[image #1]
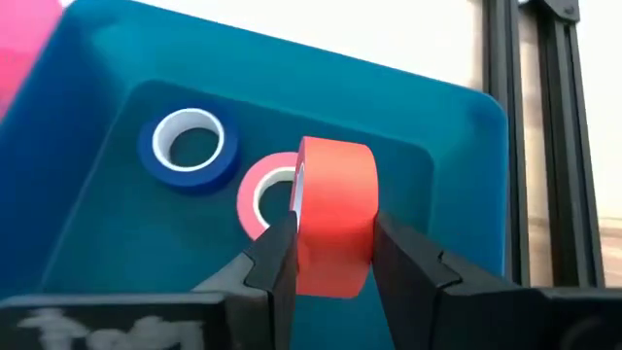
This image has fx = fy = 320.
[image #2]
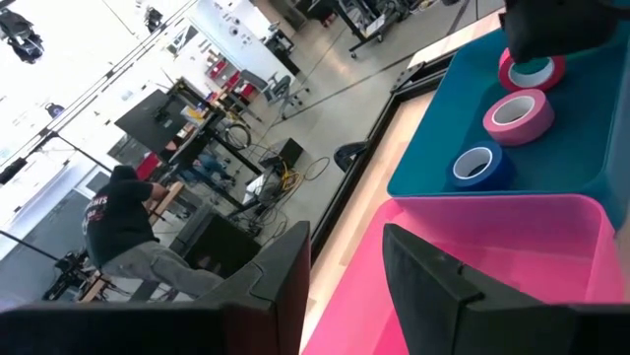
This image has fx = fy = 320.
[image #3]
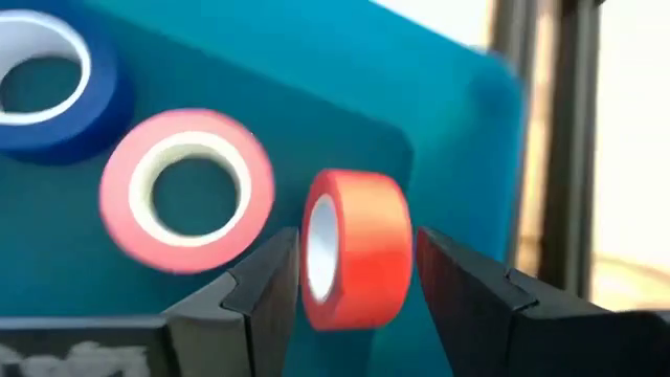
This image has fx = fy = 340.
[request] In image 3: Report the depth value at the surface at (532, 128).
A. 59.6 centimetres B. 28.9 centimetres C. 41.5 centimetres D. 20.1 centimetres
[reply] D
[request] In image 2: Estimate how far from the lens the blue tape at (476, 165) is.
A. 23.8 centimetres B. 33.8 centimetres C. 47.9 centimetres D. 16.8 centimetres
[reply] B
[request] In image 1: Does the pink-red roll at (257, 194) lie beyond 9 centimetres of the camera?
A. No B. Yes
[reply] B
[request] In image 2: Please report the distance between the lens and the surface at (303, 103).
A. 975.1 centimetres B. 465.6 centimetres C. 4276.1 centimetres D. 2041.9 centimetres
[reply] B
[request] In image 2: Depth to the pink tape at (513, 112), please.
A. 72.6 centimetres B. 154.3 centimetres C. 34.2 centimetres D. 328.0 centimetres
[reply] C
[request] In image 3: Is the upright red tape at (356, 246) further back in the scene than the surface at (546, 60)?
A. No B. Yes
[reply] A
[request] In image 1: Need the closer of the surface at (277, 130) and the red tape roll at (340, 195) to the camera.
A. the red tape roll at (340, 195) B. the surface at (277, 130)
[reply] A
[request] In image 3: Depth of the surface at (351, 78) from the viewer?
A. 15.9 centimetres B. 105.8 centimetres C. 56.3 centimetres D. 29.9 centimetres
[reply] A
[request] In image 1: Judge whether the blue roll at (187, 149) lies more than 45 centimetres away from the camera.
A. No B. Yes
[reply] A
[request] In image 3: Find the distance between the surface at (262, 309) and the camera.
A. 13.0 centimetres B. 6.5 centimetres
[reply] B
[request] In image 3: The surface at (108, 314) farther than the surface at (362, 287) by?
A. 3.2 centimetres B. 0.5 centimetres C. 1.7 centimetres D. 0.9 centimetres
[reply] A
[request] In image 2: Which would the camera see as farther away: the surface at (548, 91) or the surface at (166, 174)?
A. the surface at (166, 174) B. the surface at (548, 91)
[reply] A
